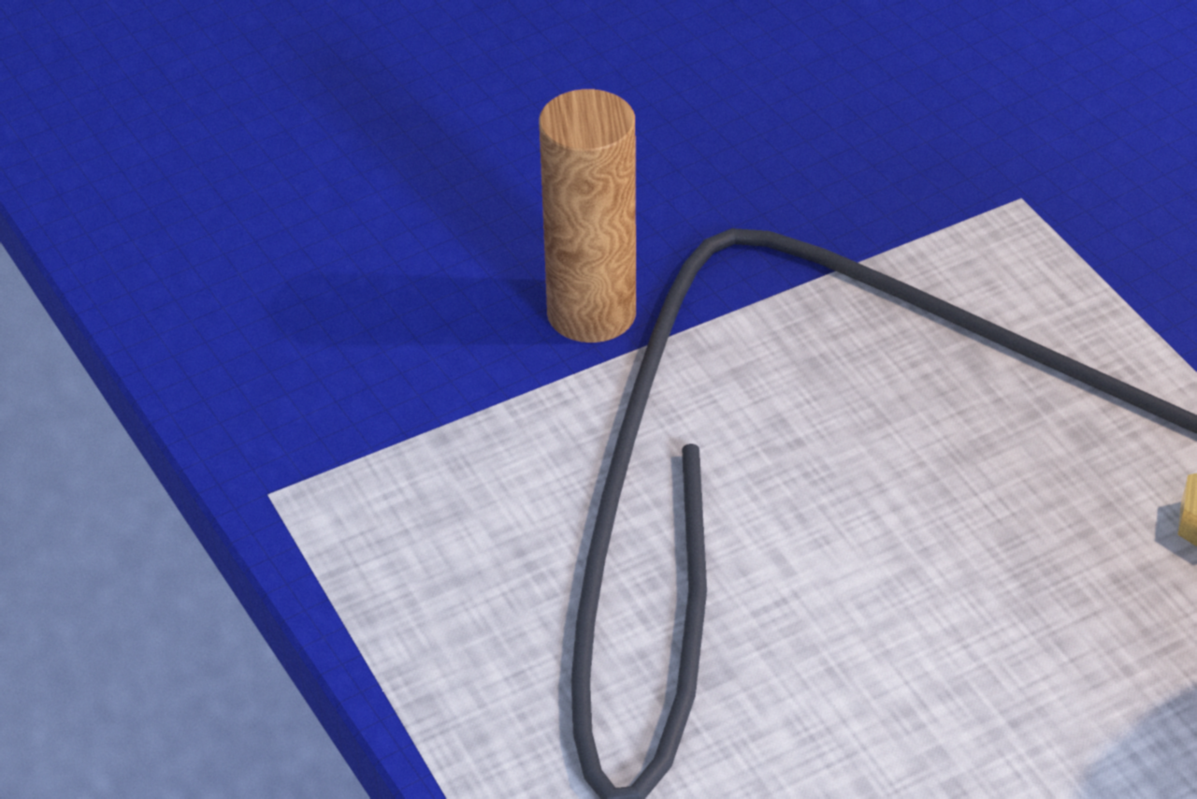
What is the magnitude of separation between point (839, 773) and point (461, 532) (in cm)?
15.3

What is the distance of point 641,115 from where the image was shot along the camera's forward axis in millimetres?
933

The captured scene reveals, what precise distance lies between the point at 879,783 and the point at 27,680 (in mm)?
1189

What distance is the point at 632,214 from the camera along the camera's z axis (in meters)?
0.81

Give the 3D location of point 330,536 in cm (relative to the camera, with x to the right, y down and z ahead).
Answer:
(-8.9, 4.5, 78.5)

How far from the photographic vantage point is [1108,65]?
951 millimetres

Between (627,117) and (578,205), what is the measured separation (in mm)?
34

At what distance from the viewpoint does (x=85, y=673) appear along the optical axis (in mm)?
1787

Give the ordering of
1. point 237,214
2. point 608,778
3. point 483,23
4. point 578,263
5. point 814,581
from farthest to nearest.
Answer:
1. point 483,23
2. point 237,214
3. point 578,263
4. point 814,581
5. point 608,778

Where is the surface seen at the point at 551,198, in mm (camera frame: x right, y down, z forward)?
(-16, -68, 804)

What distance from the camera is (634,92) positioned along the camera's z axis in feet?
3.10

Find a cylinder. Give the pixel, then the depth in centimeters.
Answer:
[589,213], 80.1 centimeters

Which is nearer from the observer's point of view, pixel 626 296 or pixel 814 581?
pixel 814 581

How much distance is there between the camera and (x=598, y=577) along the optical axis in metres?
0.76

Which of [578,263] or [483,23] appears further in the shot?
[483,23]

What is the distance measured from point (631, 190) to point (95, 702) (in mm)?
1077

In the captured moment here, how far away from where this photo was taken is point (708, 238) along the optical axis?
0.88 metres

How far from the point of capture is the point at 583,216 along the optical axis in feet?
2.63
